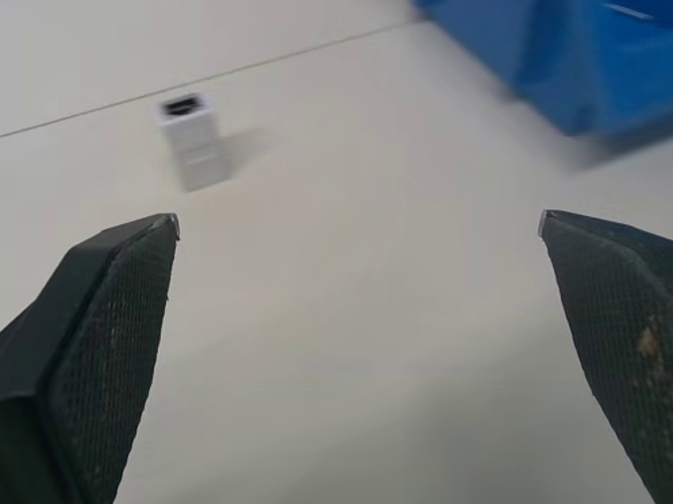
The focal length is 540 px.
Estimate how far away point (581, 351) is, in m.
0.09
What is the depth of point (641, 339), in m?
0.07
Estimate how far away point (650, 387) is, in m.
0.07
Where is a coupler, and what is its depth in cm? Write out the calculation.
Position in the image: (192, 137)
Opposite edges: (180, 97), (210, 185)
Size in the image = √((210 - 180)² + (185 - 97)²) = 93 px
Real size ≈ 3.7 cm
Depth = focal length × real size / size in the image = 540 × 3.7 / 93 = 21.5 cm
